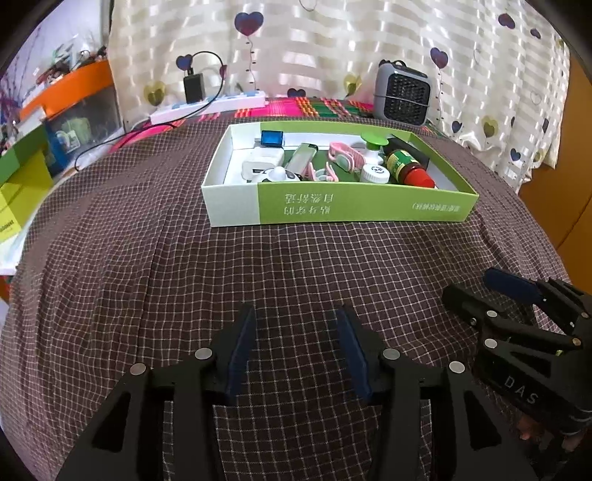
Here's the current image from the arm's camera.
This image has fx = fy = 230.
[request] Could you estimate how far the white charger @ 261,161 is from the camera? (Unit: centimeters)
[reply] 18.8 cm.
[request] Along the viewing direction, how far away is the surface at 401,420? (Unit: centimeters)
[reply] 4.3 cm.
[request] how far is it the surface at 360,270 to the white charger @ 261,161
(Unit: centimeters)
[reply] 12.5 cm.
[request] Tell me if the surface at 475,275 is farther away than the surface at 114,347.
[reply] Yes.
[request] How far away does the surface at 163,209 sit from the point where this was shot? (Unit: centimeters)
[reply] 17.6 cm.
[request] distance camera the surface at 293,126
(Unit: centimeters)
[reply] 23.9 cm.
